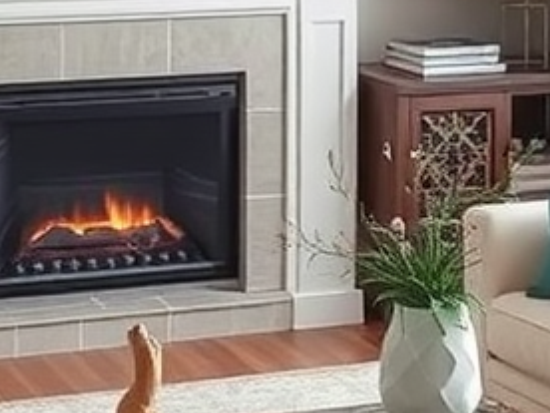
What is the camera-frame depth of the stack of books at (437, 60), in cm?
642.6
